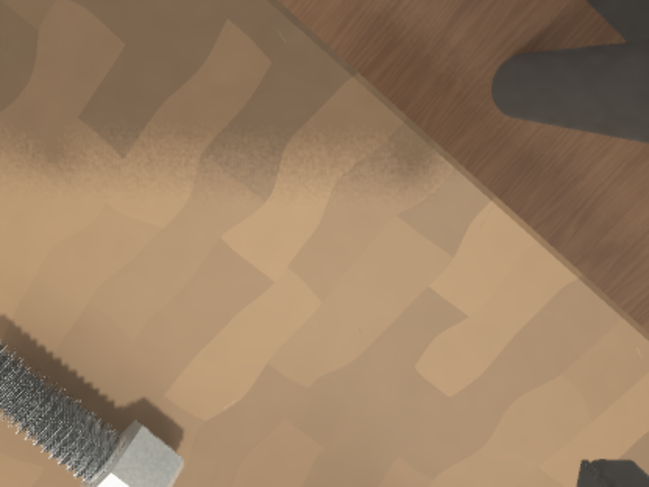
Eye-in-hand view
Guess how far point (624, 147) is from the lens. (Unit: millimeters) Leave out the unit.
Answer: 982
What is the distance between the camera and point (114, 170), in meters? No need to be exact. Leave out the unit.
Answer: 0.19
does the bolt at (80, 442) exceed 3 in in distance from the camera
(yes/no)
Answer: Yes.
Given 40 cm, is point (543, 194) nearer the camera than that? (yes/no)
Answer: No.
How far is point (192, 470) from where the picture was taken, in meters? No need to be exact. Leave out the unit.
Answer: 0.22
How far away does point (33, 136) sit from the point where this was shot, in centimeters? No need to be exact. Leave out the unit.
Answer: 19
